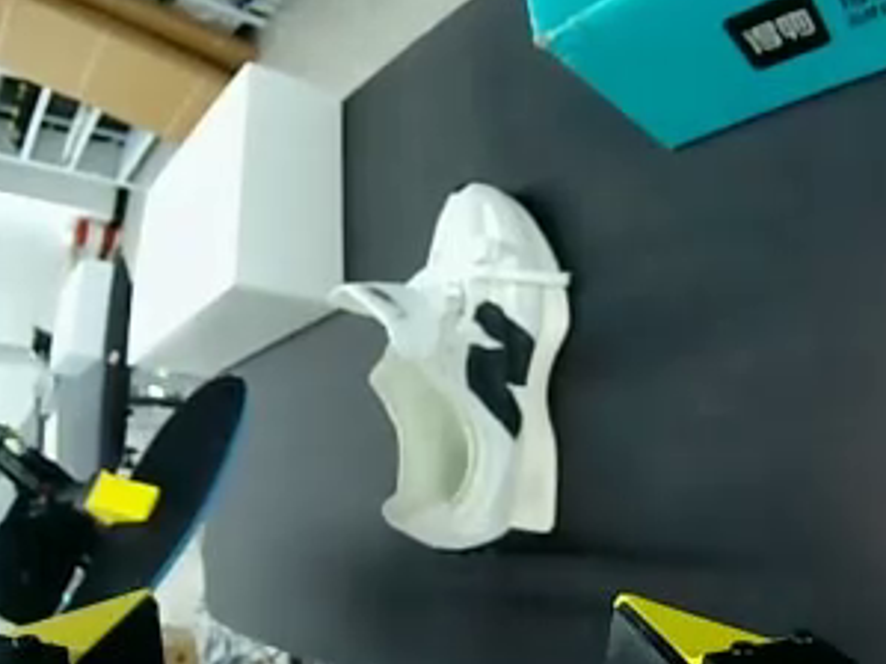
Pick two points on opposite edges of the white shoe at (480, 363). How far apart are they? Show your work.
True size: about 14.5 cm
Endpoints: (375, 389), (562, 344)
Size in pixels = sqrt((562 - 375)^2 + (389 - 344)^2) = 192 px
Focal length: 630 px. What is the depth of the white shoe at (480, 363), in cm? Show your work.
Distance from the camera = focal length * true size / size in pixels = 630 * 14.5 / 192 = 47.6 cm
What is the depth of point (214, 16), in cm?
317.5
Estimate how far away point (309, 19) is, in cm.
274.4
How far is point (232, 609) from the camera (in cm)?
84.6
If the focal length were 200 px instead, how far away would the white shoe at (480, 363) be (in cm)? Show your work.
Distance from the camera = focal length * true size / size in pixels = 200 * 14.5 / 192 = 15.1 cm
